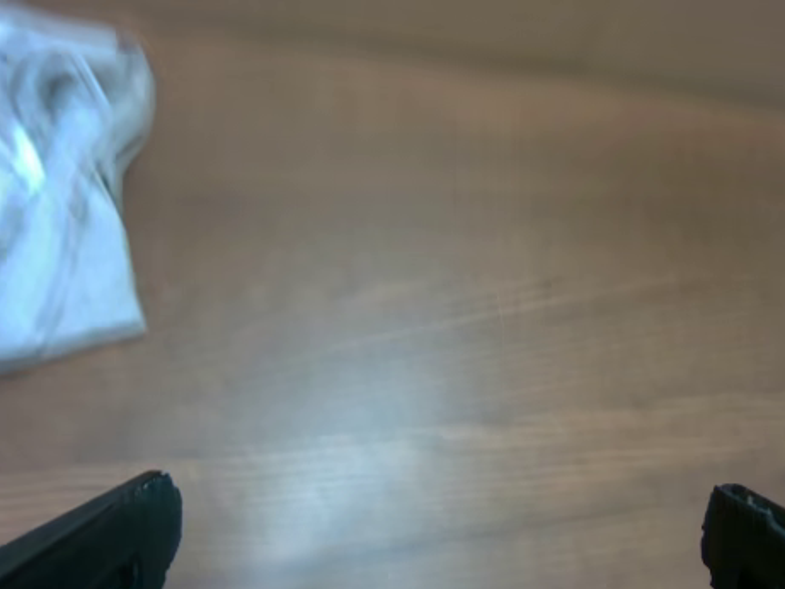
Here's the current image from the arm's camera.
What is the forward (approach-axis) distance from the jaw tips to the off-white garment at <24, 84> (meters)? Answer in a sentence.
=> To be level with the off-white garment at <24, 84>, the gripper must still advance 0.307 meters.
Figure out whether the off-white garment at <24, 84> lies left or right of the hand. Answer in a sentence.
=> Aligning the TCP with the off-white garment at <24, 84> requires a shift to the left.
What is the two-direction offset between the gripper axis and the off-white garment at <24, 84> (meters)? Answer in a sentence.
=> In the gripper's frame, pointing the fingers straight at the off-white garment at <24, 84> calls for a shift of 0.270 meters left and 0.047 meters up.
